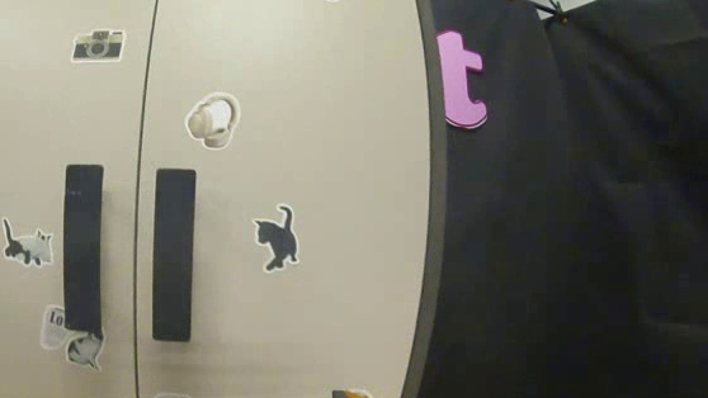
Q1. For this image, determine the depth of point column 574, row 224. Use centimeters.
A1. 106.1 cm, roughly.

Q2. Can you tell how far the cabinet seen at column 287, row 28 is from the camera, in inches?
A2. Roughly 13.9 in.

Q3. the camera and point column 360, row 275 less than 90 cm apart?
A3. Yes.

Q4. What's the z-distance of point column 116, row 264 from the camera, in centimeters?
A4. It's roughly 29.5 cm from the lens.

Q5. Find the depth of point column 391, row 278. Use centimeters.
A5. It's 37.1 cm away.

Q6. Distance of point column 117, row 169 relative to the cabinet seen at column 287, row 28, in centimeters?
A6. About 21.7 cm, straight-line.

